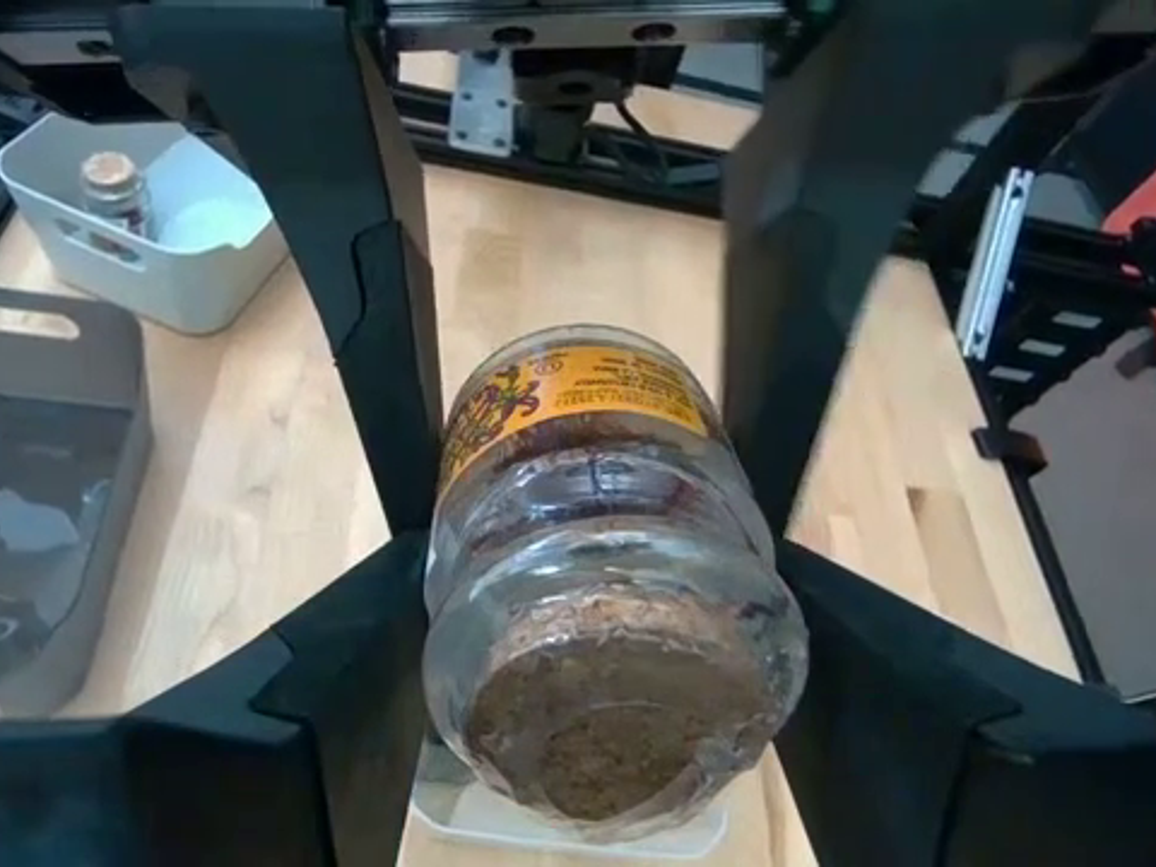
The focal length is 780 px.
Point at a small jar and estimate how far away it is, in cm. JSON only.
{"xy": [617, 651], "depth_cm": 6.8}
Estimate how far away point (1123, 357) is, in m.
2.078
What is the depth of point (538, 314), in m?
0.568
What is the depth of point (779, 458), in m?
0.106
